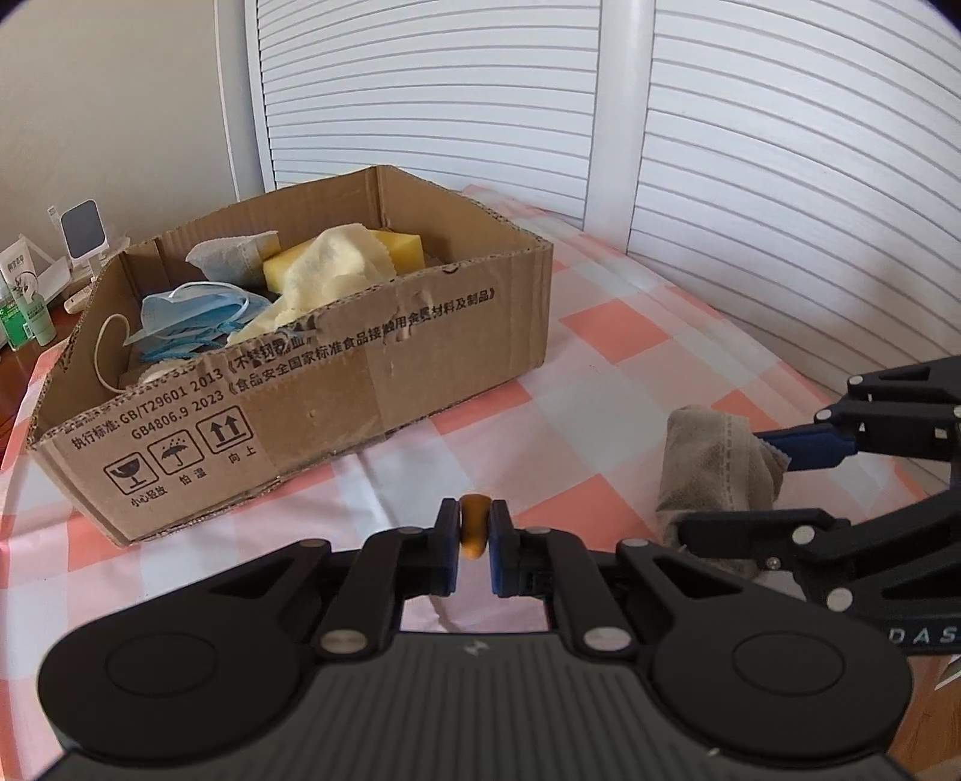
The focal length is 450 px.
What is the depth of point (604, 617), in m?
0.07
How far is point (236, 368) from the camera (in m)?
0.15
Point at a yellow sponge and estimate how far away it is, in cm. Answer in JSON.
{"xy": [405, 248], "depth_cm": 25.2}
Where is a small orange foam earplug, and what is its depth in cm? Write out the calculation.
Location: (475, 505)
Edge pixels: (475, 494), (475, 559)
Span in pixels = 559 − 494 = 65 px
Actual span ≈ 2.0 cm
Depth = focal length × actual span / span in pixels = 450 × 2.0 / 65 = 13.8 cm
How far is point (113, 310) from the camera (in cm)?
23.7
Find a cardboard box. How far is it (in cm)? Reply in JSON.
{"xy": [165, 454], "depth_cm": 14.8}
